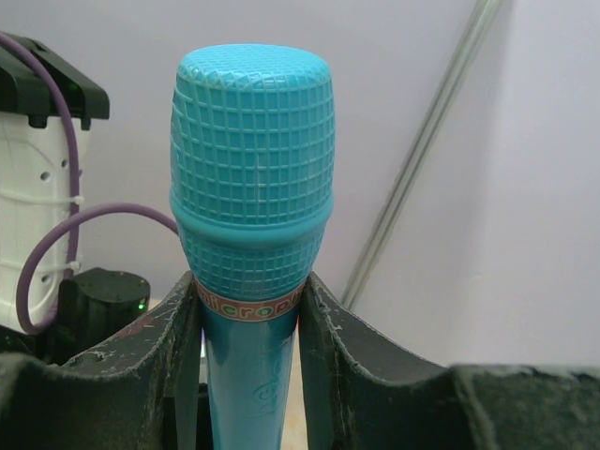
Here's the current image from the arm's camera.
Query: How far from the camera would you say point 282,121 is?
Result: about 8.6 cm
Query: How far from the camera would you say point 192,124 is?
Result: about 8.6 cm
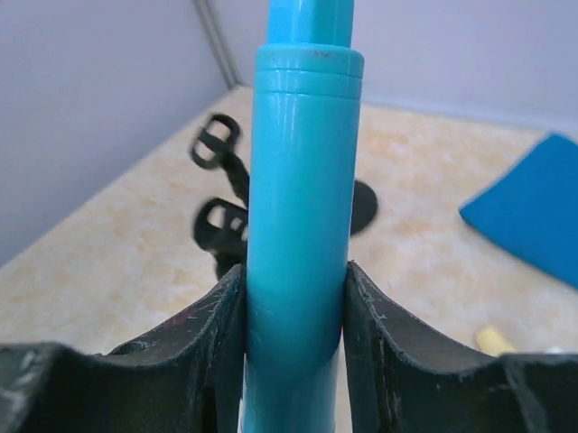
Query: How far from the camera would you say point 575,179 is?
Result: about 44.7 cm
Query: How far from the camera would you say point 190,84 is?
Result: about 90.4 cm
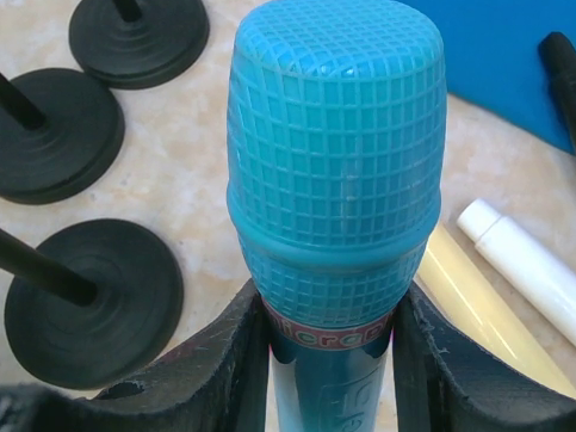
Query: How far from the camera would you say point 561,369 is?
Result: about 30.1 cm
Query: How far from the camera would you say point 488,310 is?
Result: about 29.0 cm
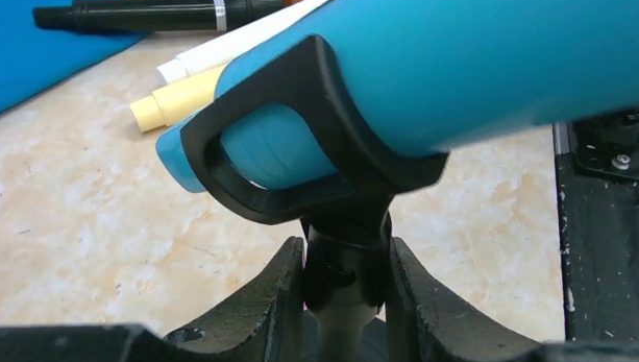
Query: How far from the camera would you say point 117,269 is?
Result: about 29.6 cm
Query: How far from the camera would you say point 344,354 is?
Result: about 15.1 cm
